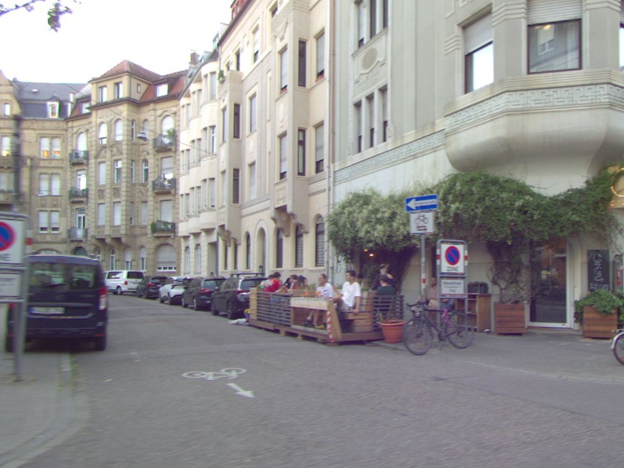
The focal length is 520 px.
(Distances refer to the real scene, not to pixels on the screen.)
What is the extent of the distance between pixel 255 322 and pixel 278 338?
13.3 ft

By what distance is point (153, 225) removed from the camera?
46273 millimetres

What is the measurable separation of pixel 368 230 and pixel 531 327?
494cm

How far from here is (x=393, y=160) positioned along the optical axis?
1609 centimetres

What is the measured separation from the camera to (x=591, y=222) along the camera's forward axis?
35.8 feet

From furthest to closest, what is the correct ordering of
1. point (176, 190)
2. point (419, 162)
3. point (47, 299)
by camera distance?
point (176, 190)
point (419, 162)
point (47, 299)

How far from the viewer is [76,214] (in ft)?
177

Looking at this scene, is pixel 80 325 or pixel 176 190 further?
pixel 176 190

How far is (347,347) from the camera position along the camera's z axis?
32.6 ft

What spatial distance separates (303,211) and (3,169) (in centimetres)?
4422

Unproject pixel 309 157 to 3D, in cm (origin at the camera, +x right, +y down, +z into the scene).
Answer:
(-10, -308, 2188)

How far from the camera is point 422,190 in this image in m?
12.6

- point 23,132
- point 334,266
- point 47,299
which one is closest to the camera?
point 47,299

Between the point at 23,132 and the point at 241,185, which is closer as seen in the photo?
the point at 241,185

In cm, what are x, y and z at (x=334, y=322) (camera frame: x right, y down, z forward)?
(50, 182, 1098)

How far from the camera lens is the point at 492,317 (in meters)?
11.3

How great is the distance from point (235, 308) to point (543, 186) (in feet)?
35.6

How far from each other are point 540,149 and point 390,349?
541 centimetres

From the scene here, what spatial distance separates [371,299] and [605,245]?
17.8ft

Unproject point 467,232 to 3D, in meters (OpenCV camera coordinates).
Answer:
(3.91, -0.04, 12.78)

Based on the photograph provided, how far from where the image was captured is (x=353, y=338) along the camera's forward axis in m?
11.4

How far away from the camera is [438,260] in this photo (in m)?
10.3

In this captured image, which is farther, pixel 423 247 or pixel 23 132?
pixel 23 132
